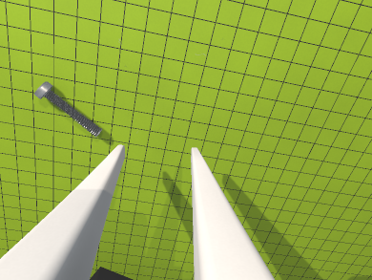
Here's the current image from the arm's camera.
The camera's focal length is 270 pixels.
Prompt: I'm trying to tell which is farther from the camera, the spot at x=15, y=179 or the spot at x=201, y=68.
A: the spot at x=15, y=179
B: the spot at x=201, y=68
Response: A

Prompt: The spot at x=298, y=210: how much farther than the spot at x=151, y=130?
A: 2.6 inches
B: 1.4 inches
Response: B

Prompt: Work out how far the bolt at x=67, y=107 is from the spot at x=58, y=165.
A: 7.0 inches
B: 3.5 inches
C: 1.8 inches
D: 0.9 inches
Response: C

